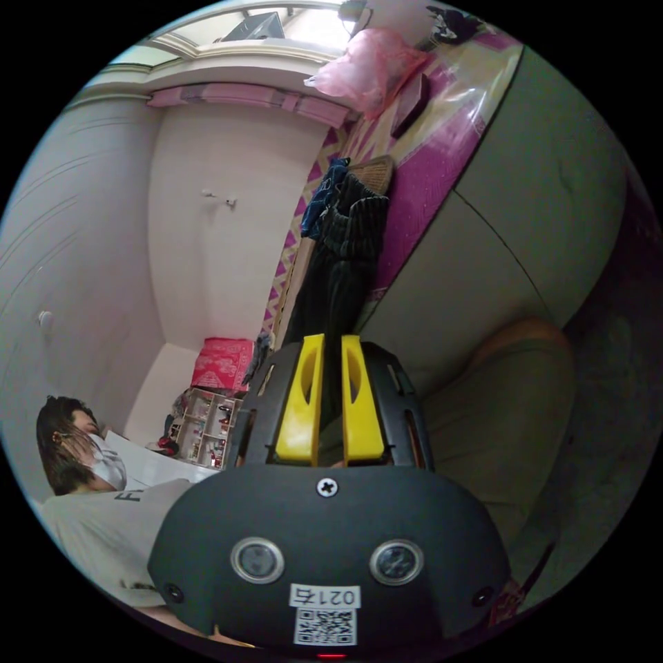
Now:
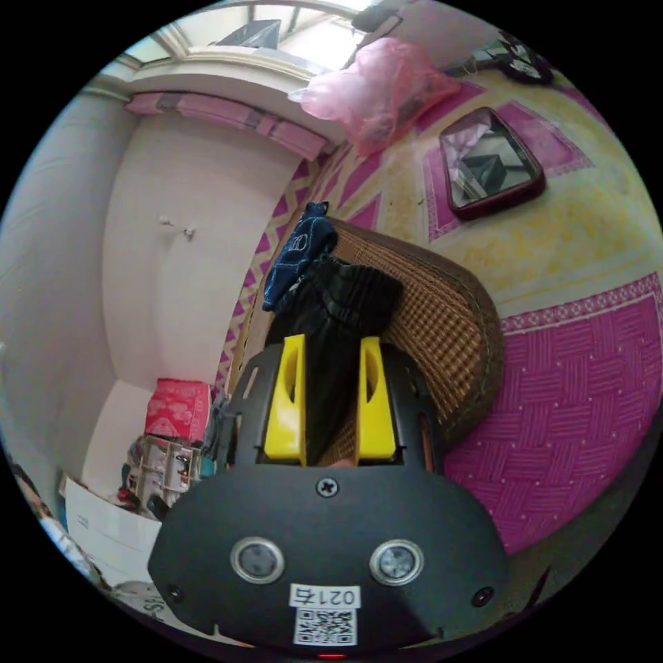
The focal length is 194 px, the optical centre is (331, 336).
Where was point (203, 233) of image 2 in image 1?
[243, 202]
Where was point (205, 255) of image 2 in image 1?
[246, 221]
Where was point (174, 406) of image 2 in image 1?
[220, 361]
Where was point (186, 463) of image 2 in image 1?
[228, 412]
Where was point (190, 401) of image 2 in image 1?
[235, 356]
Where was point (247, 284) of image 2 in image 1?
[288, 245]
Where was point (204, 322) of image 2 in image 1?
[247, 283]
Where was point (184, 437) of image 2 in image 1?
[228, 388]
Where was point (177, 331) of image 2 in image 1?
[222, 293]
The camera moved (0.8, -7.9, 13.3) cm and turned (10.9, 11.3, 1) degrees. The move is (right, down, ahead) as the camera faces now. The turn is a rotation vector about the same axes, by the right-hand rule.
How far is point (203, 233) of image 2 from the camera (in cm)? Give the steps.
Same point in image 1: (243, 202)
Lens distortion: too large to triangulate
Depth by eye ≈ 194.2 cm
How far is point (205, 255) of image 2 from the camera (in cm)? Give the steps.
Same point in image 1: (246, 221)
Lens distortion: too large to triangulate
Depth by eye ≈ 210.7 cm
